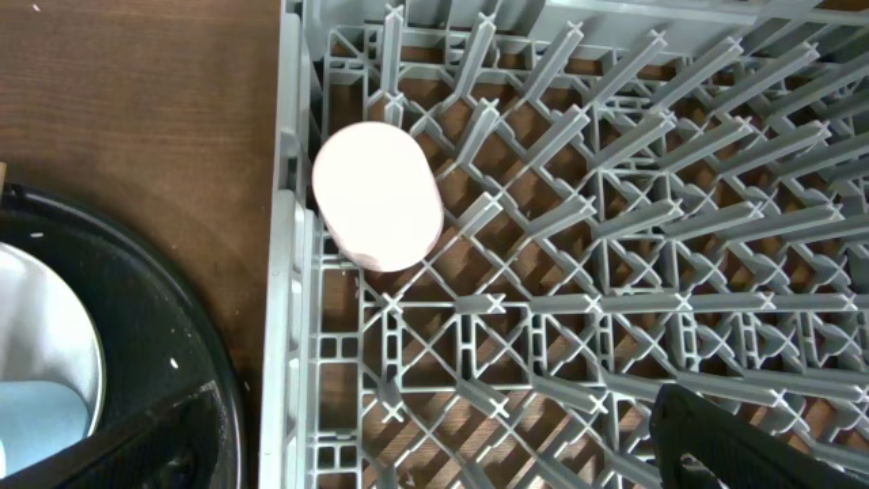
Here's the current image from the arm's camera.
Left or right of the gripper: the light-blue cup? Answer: left
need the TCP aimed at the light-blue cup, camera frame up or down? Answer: down
